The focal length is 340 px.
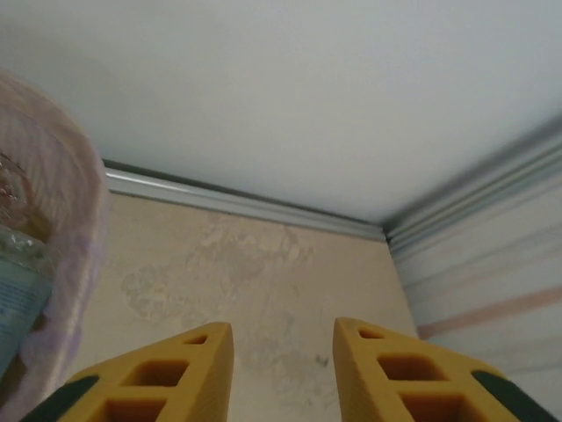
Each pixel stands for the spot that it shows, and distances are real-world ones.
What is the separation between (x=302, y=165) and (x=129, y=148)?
13.20 inches

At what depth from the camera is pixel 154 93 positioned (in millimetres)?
509

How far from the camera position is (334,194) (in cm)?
84.0

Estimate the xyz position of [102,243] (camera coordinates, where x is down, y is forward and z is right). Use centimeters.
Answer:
(1.9, 18.4, -9.5)

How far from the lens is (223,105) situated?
1.800 ft

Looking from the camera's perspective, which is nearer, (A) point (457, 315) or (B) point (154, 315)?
(B) point (154, 315)

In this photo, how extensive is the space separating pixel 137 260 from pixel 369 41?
0.46 meters

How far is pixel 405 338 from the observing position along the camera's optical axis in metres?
0.08

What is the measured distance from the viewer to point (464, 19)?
48.0cm

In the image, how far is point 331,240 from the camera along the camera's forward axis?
0.79 metres

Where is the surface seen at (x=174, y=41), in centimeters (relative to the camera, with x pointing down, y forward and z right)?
(-21.8, 44.4, -13.5)

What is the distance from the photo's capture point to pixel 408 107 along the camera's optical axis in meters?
0.62

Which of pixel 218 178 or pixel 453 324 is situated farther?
pixel 453 324

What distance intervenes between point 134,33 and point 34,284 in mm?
349

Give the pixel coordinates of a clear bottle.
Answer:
(18, 291)

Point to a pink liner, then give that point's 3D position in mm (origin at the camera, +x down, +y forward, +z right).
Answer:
[75,202], at (-4, 220, -131)

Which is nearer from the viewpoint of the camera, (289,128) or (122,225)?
(122,225)

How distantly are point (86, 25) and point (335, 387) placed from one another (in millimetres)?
656

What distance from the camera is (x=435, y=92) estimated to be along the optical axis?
59.5 centimetres
